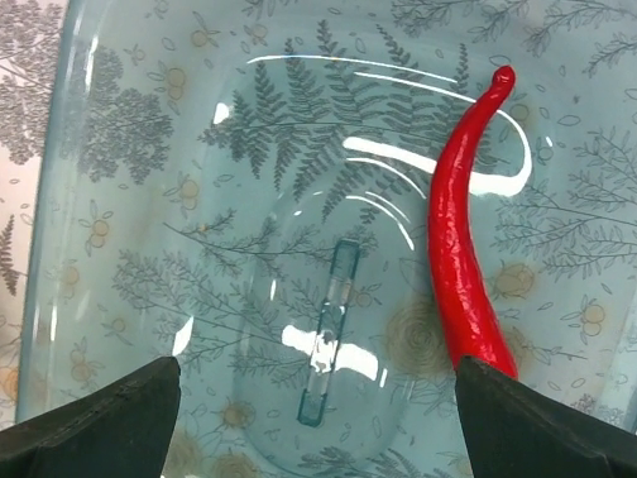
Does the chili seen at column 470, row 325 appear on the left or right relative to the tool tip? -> Hmm, right.
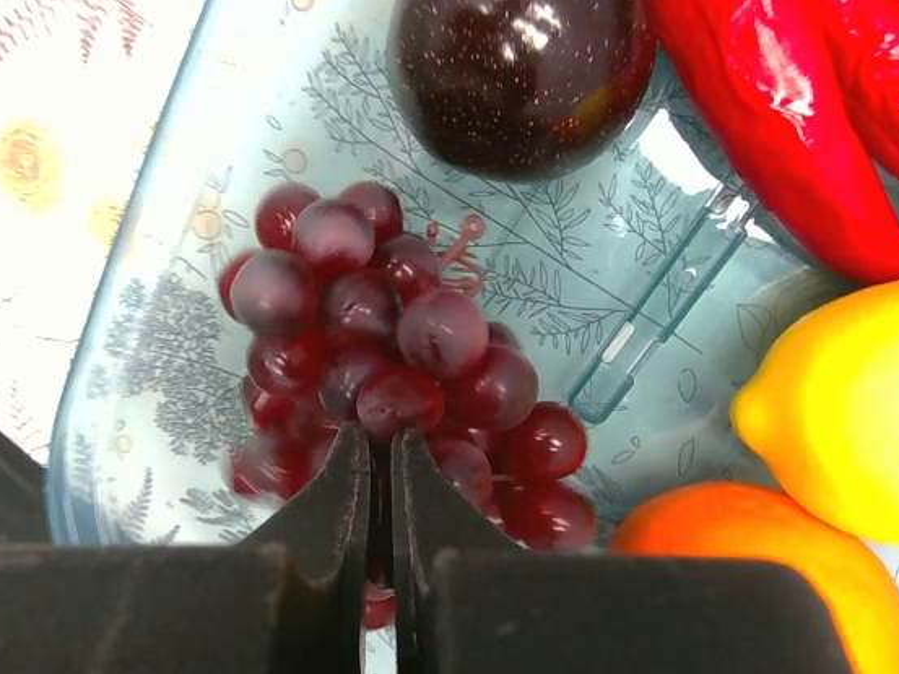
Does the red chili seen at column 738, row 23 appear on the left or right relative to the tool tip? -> Hmm, right.
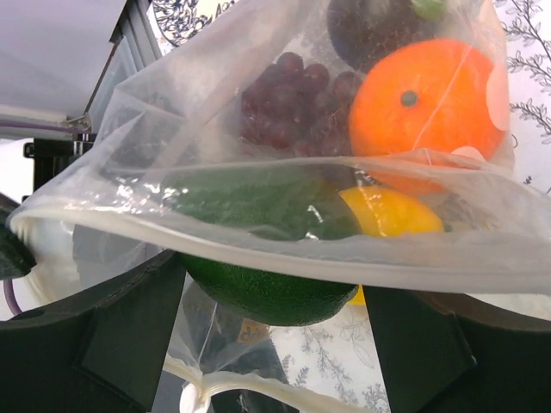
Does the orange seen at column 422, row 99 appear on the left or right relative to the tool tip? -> Hmm, right.
